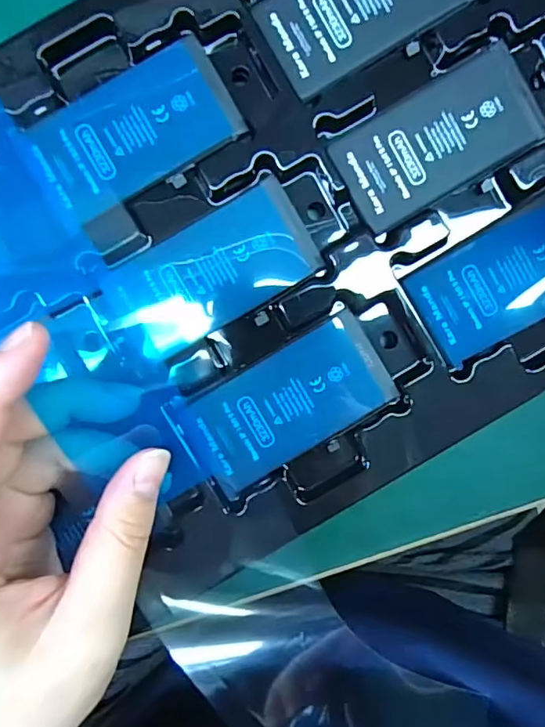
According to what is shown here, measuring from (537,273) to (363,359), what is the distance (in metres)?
0.082

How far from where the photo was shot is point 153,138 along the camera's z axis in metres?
0.213

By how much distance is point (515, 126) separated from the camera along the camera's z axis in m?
0.220

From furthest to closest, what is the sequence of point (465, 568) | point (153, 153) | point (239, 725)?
point (465, 568) → point (153, 153) → point (239, 725)

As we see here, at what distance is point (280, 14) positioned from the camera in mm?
212

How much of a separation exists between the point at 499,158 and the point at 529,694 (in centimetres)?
21.5

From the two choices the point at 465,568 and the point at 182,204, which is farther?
the point at 465,568

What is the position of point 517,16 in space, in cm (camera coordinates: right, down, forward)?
(9.8, -13.8, 21.0)

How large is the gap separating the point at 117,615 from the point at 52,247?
140 millimetres

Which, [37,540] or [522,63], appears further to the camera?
[522,63]

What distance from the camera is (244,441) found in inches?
8.80

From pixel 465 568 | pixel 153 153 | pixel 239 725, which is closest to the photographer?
pixel 239 725

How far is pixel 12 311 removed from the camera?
20.8 centimetres

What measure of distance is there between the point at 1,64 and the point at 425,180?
0.172 m

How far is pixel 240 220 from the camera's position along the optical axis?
21.9cm

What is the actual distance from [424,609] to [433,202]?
0.211 metres

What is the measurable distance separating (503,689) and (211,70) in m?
0.273

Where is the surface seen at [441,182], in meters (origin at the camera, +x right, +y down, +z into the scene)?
(0.070, -0.075, 0.220)

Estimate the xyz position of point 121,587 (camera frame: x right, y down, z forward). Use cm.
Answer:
(-4.8, 7.1, 16.8)

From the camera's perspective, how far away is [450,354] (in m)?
0.224

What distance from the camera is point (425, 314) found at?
223 millimetres

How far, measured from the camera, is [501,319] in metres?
0.223

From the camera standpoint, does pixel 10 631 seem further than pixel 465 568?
No
